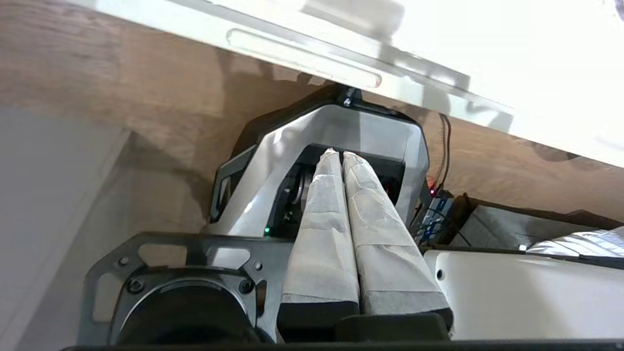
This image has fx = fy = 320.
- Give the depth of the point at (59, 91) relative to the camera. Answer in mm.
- Estimated at 735 mm.
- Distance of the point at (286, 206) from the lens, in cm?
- Its depth is about 79.1 cm.
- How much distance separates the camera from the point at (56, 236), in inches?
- 20.0 in from the camera.
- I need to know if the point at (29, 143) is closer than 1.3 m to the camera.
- Yes.
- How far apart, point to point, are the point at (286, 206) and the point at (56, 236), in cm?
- My estimate is 44.8 cm.
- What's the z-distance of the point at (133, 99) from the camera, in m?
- Approximately 0.785 m.
